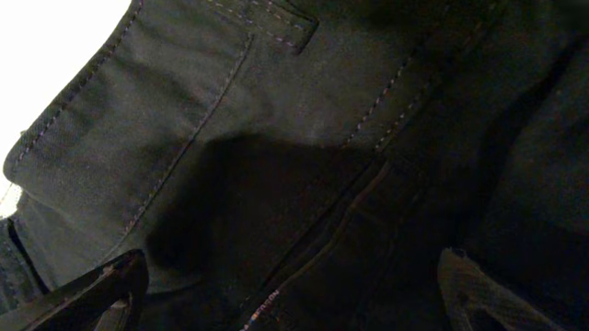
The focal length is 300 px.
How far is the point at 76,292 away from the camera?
0.225 feet

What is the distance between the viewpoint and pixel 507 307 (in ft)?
0.213

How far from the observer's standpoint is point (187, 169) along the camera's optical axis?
12.7 cm

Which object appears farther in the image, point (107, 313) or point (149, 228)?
point (149, 228)

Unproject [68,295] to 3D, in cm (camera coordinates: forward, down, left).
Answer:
(6.7, 3.0, 5.0)

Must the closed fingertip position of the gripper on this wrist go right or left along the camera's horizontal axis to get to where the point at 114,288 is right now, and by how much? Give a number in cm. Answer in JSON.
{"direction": "left", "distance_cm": 4.8}

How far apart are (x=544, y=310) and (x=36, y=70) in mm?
213

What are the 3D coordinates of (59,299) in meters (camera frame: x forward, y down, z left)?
(0.065, 0.030, 0.051)

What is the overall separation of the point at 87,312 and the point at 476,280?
0.097 metres

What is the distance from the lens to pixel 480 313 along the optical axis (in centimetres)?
7.4

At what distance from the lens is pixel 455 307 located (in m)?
0.085

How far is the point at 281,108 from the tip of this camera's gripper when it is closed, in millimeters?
65

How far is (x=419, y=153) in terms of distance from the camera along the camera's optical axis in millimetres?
110

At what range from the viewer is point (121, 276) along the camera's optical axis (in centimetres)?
8.3

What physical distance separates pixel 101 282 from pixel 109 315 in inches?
0.61

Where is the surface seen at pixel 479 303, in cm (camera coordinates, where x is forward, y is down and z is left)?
(7.4, 3.5, -4.7)

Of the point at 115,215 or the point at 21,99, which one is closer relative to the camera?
the point at 115,215

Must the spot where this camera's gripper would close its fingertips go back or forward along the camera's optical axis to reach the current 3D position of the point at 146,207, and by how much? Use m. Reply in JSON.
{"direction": "forward", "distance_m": 0.032}

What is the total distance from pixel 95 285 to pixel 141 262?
2.1 cm

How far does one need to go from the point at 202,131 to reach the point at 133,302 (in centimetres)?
6.7

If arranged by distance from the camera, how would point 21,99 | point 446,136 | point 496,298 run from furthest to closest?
point 21,99 → point 446,136 → point 496,298

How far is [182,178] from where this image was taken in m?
0.127

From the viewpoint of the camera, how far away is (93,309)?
73 millimetres

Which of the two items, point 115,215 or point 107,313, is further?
point 115,215

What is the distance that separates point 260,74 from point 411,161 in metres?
0.069

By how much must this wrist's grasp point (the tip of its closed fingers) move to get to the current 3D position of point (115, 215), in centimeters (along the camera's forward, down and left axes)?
(3.3, -1.3, 7.5)

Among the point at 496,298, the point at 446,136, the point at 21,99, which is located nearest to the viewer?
the point at 496,298
